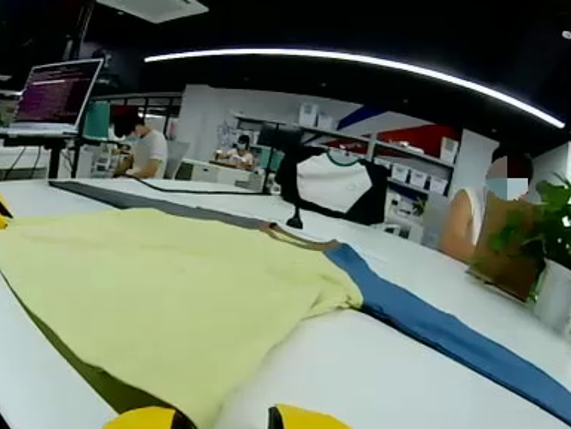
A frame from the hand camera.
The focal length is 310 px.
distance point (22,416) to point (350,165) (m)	1.32
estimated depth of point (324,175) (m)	1.30
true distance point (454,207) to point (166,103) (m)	6.64
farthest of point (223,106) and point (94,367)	point (223,106)
